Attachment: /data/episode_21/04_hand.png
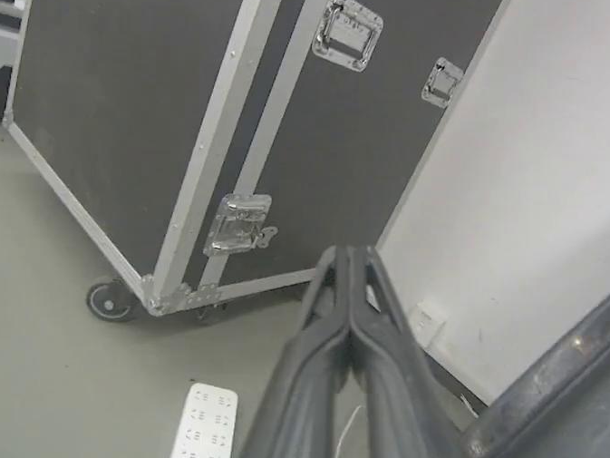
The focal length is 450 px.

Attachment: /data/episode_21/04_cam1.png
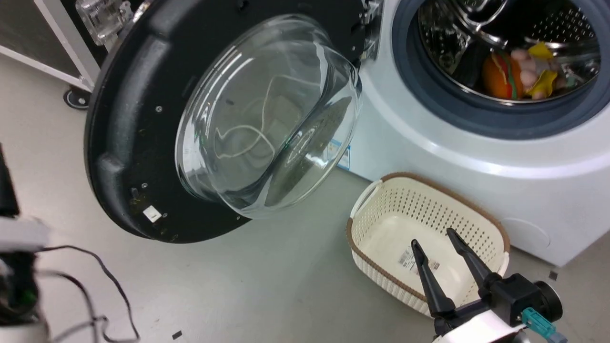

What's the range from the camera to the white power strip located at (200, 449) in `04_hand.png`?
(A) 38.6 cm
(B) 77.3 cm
B
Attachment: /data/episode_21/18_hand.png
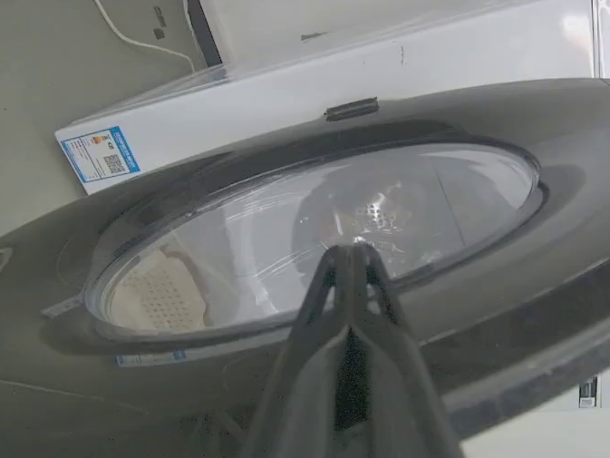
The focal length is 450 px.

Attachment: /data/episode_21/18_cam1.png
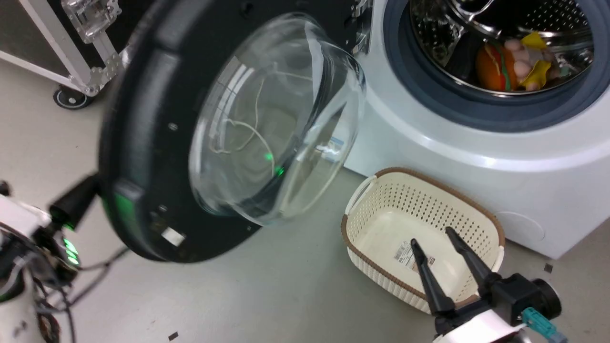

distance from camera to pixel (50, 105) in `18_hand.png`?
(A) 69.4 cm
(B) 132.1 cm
A
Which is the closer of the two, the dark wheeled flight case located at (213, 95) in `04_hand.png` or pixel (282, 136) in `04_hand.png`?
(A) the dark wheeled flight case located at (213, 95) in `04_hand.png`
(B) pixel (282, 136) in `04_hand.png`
A
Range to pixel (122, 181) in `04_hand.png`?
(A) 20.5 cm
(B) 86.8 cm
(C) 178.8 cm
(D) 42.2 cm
B
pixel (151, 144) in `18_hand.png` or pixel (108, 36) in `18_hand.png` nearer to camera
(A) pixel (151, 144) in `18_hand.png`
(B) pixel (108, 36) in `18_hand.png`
A
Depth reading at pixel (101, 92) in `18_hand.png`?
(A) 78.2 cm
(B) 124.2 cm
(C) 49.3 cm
A
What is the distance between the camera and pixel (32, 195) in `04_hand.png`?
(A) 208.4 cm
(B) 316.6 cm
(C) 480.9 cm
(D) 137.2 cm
D
